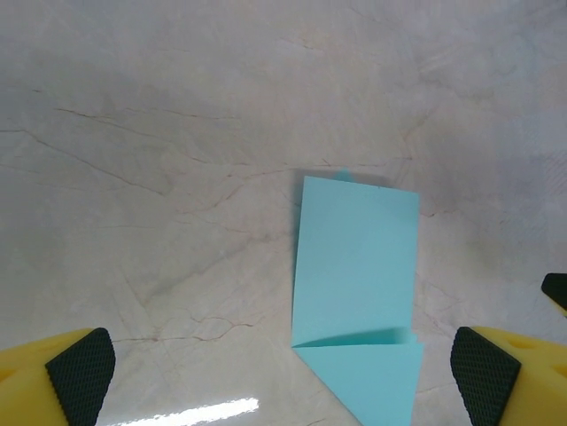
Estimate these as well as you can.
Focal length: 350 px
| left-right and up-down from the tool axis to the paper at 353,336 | right: 0.05 m, down: 0.09 m |
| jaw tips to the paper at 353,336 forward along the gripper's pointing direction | 0.09 m |
